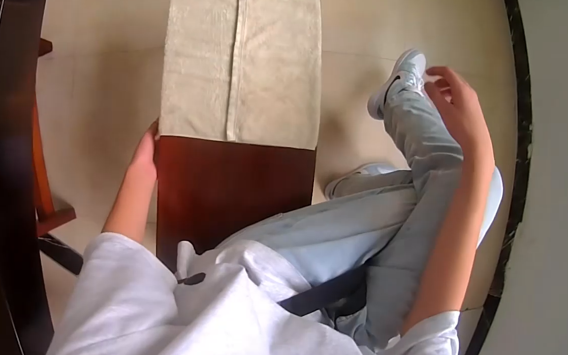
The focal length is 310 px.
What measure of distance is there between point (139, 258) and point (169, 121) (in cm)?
28.7

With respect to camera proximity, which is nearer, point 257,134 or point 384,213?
point 384,213

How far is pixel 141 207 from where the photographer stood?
1.573 ft

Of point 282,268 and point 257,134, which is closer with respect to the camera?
point 282,268

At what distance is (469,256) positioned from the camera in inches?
14.24

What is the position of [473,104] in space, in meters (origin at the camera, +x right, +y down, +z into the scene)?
(0.273, -0.095, 0.375)

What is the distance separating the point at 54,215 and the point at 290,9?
959 mm

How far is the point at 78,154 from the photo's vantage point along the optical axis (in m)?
0.944

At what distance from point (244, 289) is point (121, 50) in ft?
3.115

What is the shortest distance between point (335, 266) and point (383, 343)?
160 mm

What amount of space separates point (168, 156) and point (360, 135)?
0.678 meters

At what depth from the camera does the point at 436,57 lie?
975mm

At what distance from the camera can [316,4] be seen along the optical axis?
0.526m

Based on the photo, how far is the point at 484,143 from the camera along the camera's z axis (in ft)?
1.192

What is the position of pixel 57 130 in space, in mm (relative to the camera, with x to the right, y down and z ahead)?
(-820, -171, 920)

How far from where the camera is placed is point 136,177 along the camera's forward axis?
1.653 ft

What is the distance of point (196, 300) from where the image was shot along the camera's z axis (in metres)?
0.347

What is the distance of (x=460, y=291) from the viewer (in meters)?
0.359

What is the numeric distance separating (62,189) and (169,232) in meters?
0.701

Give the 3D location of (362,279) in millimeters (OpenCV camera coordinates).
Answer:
(122, 150, 445)
